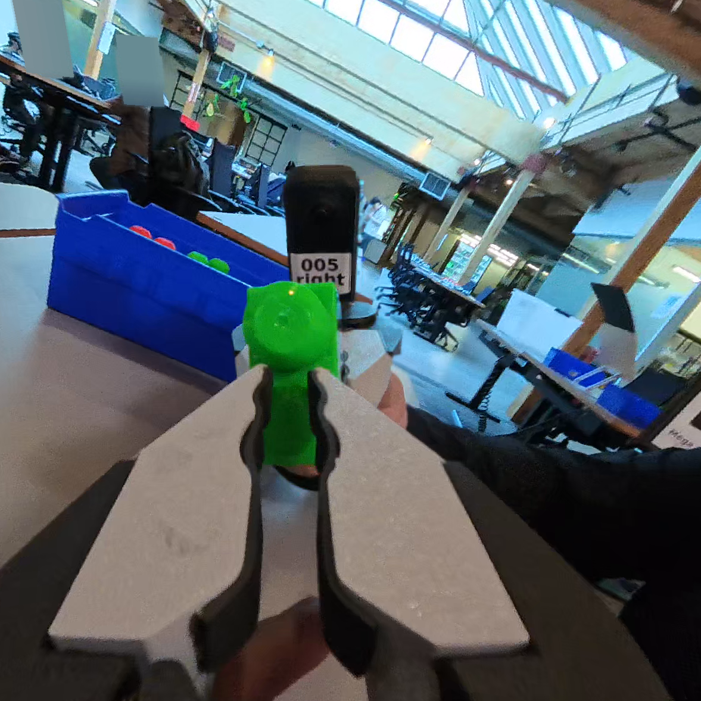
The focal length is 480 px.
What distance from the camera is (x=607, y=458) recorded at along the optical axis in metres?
0.479

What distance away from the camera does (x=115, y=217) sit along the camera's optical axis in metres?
0.578

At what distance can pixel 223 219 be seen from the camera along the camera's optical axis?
1.975 m

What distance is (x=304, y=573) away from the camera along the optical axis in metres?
0.279

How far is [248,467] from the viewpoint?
9.4 centimetres

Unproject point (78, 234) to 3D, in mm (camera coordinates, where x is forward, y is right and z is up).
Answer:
(410, -241, 98)

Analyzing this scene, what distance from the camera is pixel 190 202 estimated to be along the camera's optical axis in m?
2.274

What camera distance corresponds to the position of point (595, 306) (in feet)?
14.608

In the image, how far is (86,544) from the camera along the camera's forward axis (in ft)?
0.225

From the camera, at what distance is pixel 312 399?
0.123 metres

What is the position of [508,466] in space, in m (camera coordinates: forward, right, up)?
(0.443, 0.137, -0.108)

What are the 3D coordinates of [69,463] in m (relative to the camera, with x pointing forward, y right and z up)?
(0.262, -0.170, -0.069)
